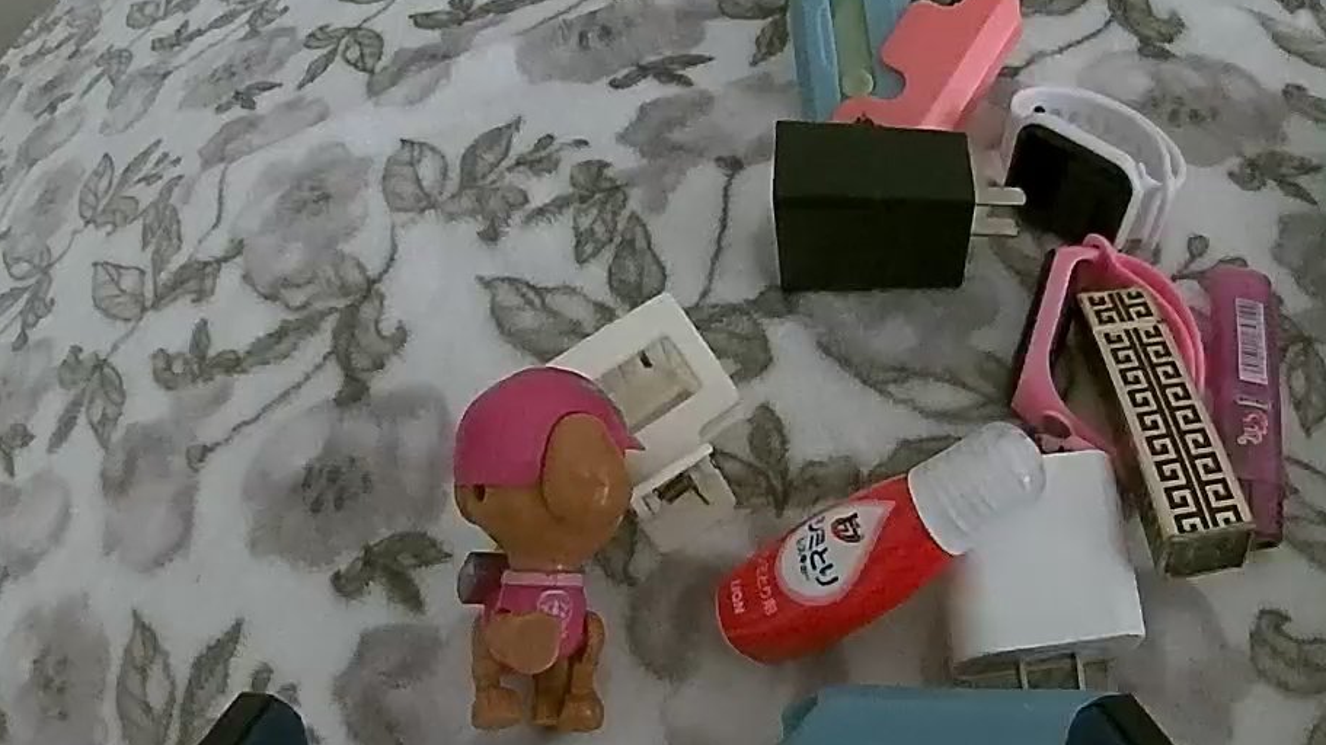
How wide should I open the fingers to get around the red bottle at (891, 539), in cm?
2.3
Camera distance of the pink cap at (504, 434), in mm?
175
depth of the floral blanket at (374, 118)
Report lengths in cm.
32.3
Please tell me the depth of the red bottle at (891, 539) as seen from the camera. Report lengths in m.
0.169
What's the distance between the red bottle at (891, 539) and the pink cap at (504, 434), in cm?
7.8
